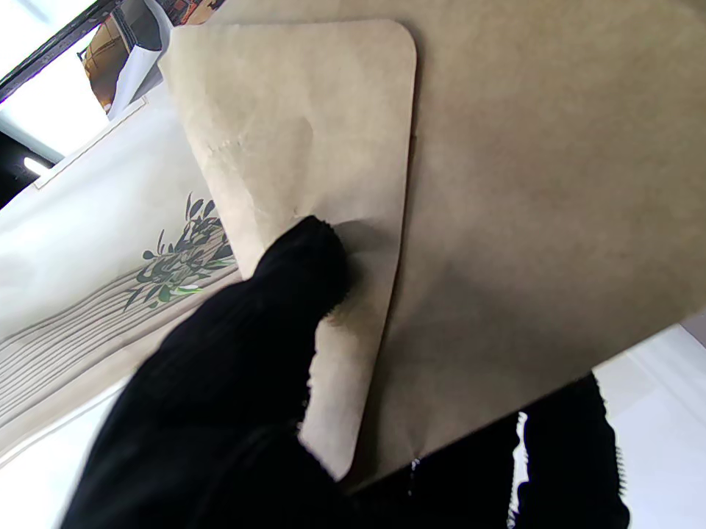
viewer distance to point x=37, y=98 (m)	2.81
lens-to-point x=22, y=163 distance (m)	3.03
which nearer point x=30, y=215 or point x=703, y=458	point x=703, y=458
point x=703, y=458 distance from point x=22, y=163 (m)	3.98
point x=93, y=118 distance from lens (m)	3.01
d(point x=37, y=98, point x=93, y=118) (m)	0.34
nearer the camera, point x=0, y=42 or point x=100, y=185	point x=100, y=185
